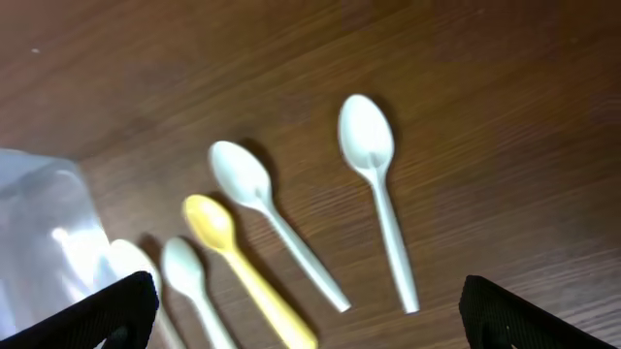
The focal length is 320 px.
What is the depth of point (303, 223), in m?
0.255
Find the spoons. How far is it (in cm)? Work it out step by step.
Pixel: (367, 145)
Opposite edges: (351, 95), (415, 285)
Size in the image = √((415 − 351)² + (285 − 95)²) = 200 px
Physical size ≈ 15.2 cm
Distance from the camera = focal length × physical size ÷ size in the image = 320 × 15.2 ÷ 200 = 24.3 cm
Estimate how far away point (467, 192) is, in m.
0.232
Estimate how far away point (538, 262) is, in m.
0.221
